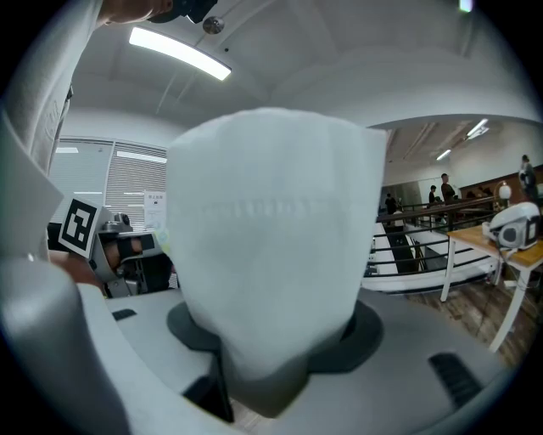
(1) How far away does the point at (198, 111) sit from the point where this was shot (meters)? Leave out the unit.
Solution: 2.065
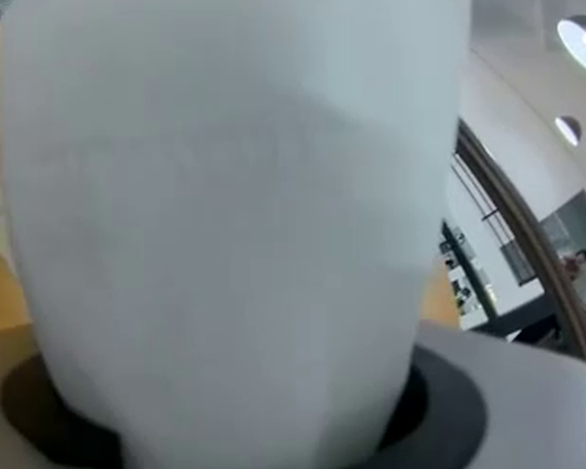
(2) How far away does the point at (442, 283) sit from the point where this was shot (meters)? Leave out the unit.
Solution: 0.664
